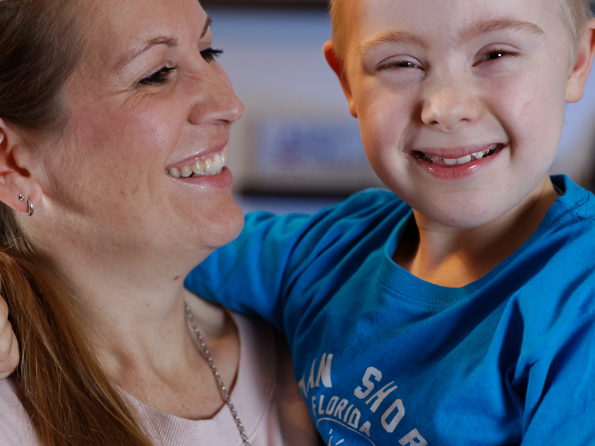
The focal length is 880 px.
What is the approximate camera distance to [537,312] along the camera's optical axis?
1032mm

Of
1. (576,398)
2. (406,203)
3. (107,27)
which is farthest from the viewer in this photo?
(406,203)

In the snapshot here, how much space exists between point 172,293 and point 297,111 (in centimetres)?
214

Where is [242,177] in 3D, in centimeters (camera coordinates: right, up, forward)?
(-22, 18, 341)

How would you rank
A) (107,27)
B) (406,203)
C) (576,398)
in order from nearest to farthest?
1. (576,398)
2. (107,27)
3. (406,203)

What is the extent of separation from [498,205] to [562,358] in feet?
0.69

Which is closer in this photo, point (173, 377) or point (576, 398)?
point (576, 398)

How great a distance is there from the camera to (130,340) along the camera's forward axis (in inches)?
51.6

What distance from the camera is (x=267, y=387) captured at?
1.39m

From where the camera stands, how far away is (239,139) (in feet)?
11.2

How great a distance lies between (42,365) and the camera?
1.14 metres

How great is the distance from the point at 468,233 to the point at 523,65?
261mm

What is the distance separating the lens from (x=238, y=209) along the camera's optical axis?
129cm

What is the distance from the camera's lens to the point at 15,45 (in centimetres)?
119

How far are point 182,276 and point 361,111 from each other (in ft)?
1.20

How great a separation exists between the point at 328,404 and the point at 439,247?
0.88ft

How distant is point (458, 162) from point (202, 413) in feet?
1.70

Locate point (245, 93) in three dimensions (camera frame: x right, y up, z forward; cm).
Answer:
(-20, 50, 339)

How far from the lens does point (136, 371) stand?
1296 mm

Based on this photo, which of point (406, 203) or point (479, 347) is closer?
point (479, 347)

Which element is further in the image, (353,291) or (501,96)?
(353,291)

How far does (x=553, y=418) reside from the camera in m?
1.00

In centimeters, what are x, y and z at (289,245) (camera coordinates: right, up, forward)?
(-1, -4, 145)
